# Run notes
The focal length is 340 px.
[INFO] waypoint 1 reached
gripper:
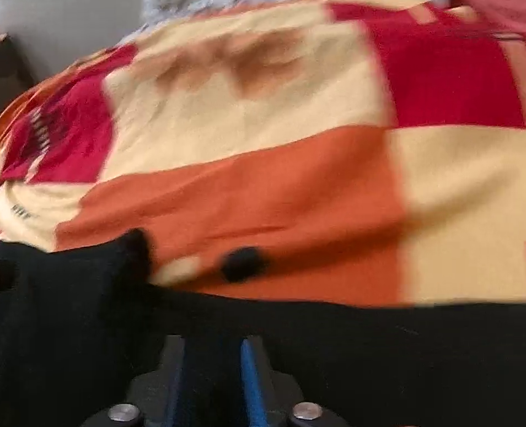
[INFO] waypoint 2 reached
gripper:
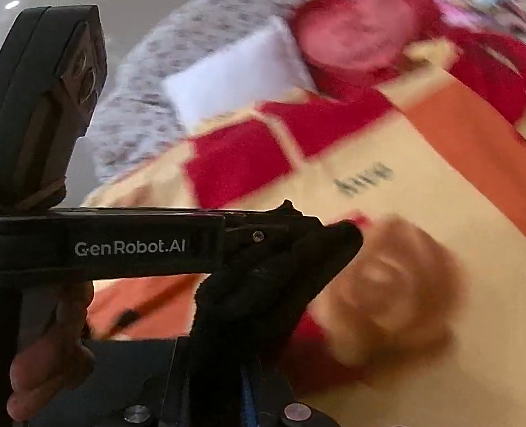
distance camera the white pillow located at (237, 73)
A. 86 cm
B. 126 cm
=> A
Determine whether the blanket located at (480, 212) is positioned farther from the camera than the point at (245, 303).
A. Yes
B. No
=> A
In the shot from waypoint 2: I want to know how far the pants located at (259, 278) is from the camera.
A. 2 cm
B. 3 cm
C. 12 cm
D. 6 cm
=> C
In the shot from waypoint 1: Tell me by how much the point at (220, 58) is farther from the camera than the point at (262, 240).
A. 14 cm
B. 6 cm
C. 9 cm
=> C
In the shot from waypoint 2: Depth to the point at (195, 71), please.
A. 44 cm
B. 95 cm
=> B
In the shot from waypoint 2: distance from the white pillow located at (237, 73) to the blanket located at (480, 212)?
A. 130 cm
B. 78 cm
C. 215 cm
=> B
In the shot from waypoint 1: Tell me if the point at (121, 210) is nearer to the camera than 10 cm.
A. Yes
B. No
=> B
